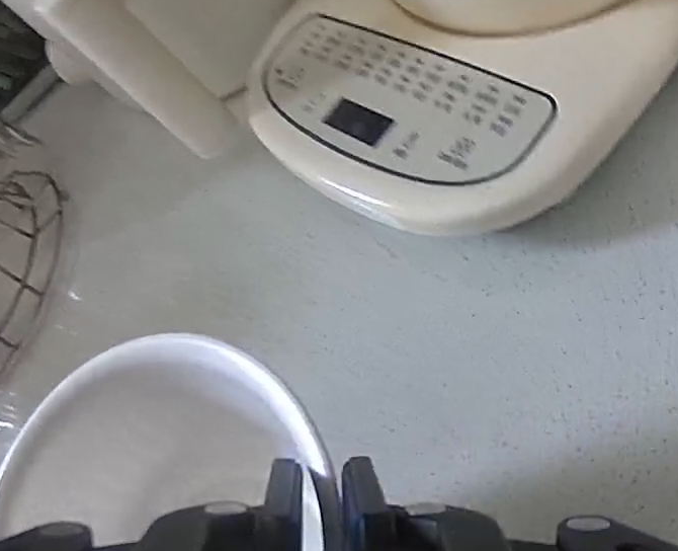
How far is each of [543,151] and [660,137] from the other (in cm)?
5.6

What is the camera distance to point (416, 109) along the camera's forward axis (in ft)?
0.88

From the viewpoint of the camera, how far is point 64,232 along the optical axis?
40.0 cm

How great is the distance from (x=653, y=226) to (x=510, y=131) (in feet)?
0.20

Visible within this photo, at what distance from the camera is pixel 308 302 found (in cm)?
29.7

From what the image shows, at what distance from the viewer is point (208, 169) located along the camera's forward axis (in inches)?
14.29

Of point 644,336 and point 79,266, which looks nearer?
point 644,336

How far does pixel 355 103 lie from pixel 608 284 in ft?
0.39

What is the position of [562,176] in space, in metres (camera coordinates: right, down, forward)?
(0.072, -0.032, 0.232)

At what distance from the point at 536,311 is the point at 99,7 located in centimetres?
19.5

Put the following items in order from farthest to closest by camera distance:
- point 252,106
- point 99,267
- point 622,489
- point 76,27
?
point 99,267 → point 252,106 → point 76,27 → point 622,489

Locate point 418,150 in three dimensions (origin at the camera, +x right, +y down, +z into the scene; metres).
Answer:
(0.028, -0.044, 0.260)

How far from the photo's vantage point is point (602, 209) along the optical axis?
0.26 metres

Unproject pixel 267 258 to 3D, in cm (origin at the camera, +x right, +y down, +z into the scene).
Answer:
(-3.0, -0.7, 31.8)

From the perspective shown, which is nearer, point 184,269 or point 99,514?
point 99,514

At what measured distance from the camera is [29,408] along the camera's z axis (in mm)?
350

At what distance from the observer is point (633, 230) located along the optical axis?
0.24 m

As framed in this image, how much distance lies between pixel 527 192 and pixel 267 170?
145 millimetres

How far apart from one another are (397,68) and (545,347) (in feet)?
0.40

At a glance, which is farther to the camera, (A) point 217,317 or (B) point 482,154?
(A) point 217,317

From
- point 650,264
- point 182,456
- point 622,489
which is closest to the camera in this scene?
point 182,456

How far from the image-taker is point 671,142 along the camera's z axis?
0.25m

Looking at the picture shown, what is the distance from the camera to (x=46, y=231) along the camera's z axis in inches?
15.88
